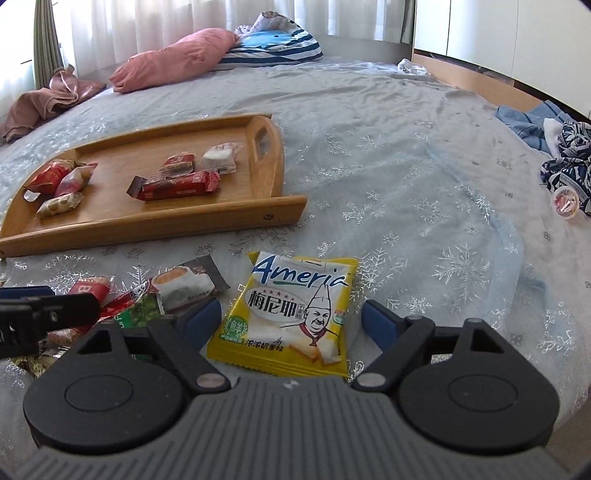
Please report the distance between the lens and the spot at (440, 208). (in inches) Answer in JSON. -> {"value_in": 9.6}
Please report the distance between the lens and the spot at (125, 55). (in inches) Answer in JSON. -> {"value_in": 46.0}
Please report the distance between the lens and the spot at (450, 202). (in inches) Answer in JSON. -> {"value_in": 9.9}
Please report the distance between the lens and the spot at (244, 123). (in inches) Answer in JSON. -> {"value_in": 15.8}
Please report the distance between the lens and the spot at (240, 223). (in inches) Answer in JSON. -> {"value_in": 8.7}
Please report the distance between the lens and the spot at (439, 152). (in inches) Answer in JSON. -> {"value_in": 13.7}
